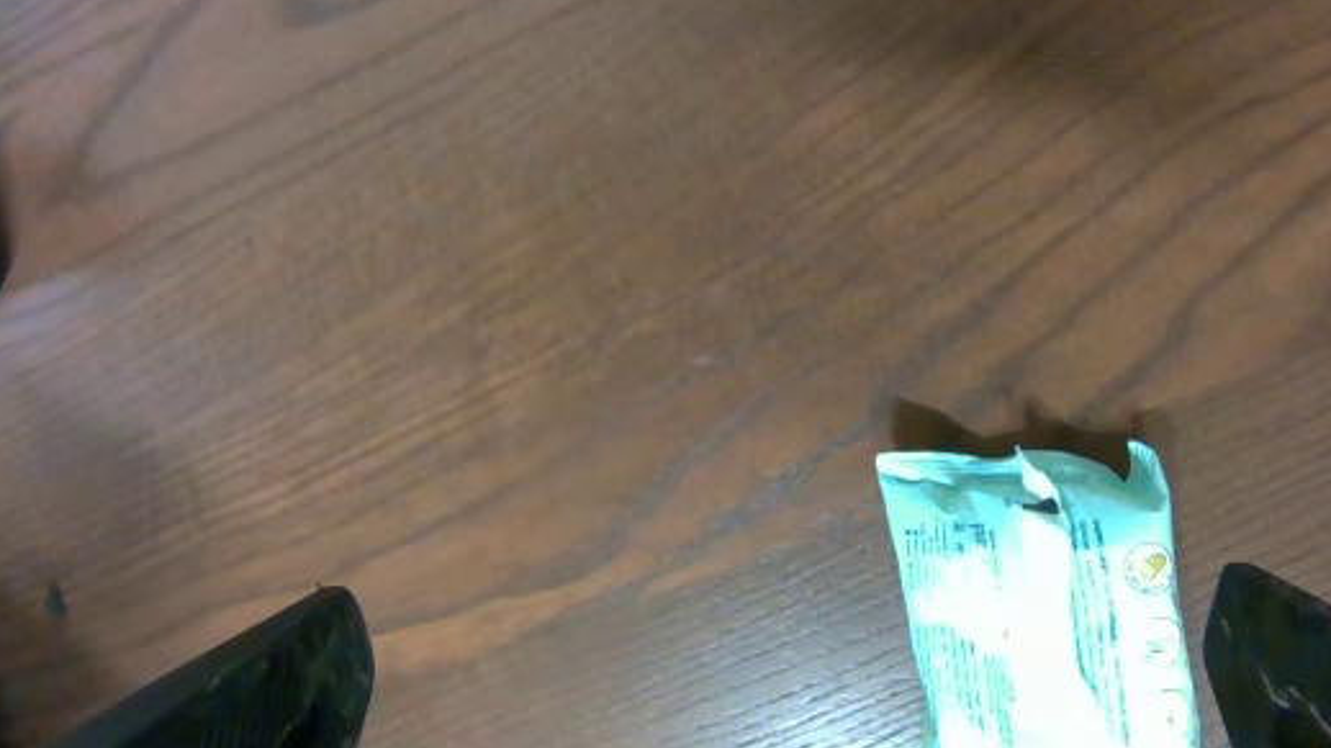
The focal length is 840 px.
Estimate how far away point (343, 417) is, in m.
0.309
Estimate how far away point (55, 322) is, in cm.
34.9
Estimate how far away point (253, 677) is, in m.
0.075
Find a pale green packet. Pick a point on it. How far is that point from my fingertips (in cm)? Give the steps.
Where the fingertips would meet: pixel (766, 652), depth ≈ 9.5 cm
Pale green packet: pixel (1036, 541), depth ≈ 21.9 cm
Forward = object depth - fingertip depth = 21.9 - 9.5 = 12.4 cm
Right of the fingertips ≈ 7.1 cm
Down from the fingertips ≈ 1.7 cm
Distance = sqrt(forward^2 + right^2 + down^2) = sqrt(12.4^2 + 7.1^2 + 1.7^2) = 14.4 cm
